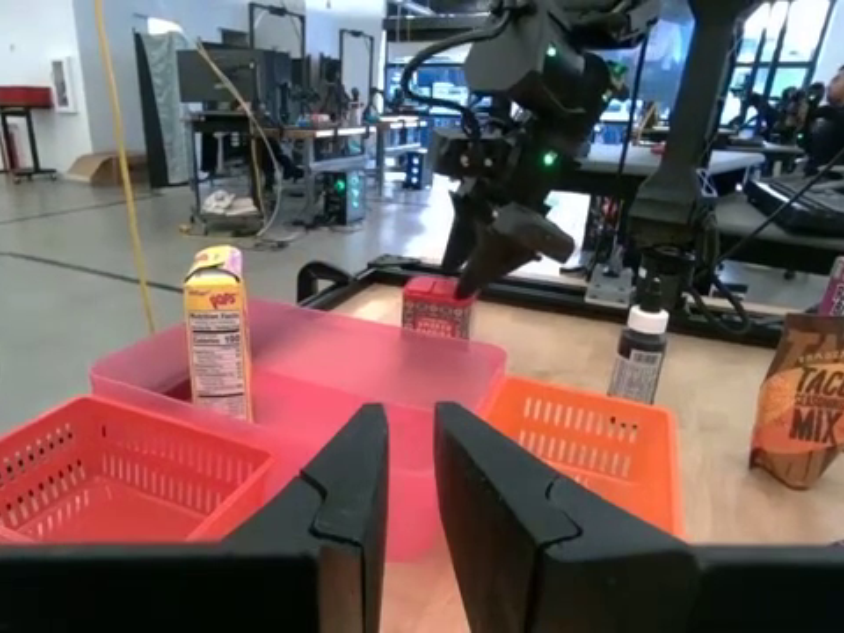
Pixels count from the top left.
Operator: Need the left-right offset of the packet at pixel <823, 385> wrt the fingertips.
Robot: right 29.1 cm
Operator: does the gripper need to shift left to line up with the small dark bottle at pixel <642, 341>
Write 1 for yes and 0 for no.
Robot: 0
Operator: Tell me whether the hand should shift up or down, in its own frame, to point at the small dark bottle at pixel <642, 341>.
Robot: down
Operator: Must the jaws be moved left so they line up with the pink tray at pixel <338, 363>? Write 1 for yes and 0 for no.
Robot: 1
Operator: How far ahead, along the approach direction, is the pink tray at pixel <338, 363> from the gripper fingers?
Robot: 38.1 cm
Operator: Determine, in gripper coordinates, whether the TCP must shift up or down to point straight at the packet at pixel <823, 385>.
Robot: down
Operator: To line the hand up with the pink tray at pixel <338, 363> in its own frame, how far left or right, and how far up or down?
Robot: left 2.5 cm, down 15.8 cm
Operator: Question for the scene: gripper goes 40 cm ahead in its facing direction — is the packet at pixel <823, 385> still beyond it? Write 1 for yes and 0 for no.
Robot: 0
